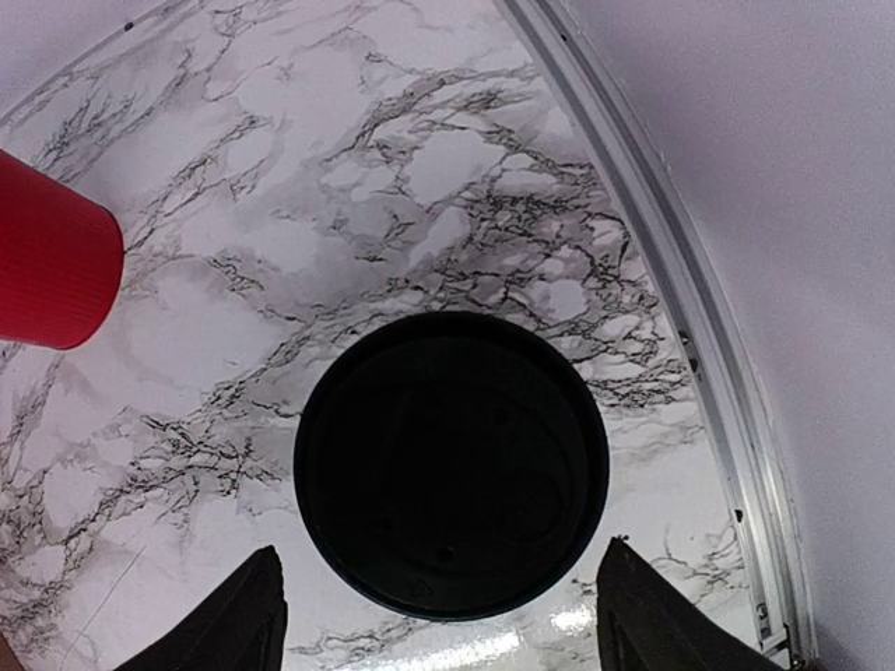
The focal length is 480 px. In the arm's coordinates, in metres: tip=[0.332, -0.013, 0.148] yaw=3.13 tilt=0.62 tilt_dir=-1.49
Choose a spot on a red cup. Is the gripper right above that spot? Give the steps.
Red cup: pixel (60, 241)
Going straight down, the gripper lands at: (445, 549)
Gap right in the picture ≈ -0.216 m
Gap up in the picture ≈ 0.123 m
Picture right, in the arm's axes = (cos(yaw), sin(yaw)) = (cos(3.13), sin(3.13)) = (-1.000, 0.012)
Picture up, in the arm's axes = (-sin(yaw), cos(yaw)) = (-0.012, -1.000)
Move = gap right × picture right + gap up × picture up = -0.216 × (-1.000, 0.012) + 0.123 × (-0.012, -1.000) = (0.215, -0.126) m
Goal = tip + move = (0.332, -0.013) + (0.215, -0.126) = (0.547, -0.139) m
Distance to move = √(0.215² + (-0.126)²) = 0.249 m
Lined up (within 0.02 m)? 0.249 ≥ 0.02, so no
